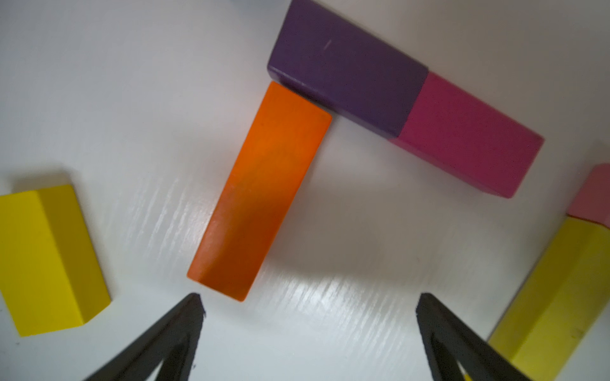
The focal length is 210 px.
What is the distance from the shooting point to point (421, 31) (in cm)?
10.2

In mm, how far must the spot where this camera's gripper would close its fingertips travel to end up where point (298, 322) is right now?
29

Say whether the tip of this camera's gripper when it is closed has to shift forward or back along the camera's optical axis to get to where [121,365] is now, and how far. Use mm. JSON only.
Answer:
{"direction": "back", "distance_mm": 33}

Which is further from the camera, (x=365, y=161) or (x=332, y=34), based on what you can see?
(x=365, y=161)

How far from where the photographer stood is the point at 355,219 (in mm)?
112

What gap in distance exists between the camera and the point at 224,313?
0.375 ft

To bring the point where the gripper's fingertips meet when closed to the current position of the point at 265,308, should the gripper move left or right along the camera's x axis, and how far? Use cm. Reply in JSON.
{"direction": "left", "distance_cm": 2.2}

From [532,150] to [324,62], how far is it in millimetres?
101

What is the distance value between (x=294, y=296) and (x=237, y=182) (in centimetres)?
6.6

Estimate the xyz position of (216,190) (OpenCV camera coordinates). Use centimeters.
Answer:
(-4.4, 0.1, 10.5)

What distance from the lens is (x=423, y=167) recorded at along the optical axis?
4.33 inches

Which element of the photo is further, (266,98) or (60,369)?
(60,369)

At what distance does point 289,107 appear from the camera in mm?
89

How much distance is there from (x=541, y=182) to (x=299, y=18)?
0.473 ft

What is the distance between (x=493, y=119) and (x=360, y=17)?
0.241 ft

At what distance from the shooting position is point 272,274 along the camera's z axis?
11.4cm

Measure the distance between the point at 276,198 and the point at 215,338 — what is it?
0.082 m

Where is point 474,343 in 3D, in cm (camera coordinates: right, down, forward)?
(5.5, 4.7, 6.9)

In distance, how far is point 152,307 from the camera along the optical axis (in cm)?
11.1

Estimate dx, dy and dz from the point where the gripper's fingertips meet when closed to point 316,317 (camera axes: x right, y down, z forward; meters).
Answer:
(0.006, 0.015, 0.023)

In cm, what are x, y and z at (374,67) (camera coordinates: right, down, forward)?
(2.8, -4.7, 8.8)

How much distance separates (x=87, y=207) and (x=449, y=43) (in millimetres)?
189

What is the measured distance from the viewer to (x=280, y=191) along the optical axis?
0.314ft

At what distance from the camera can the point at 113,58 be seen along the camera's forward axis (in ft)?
0.305

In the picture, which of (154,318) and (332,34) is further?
(154,318)
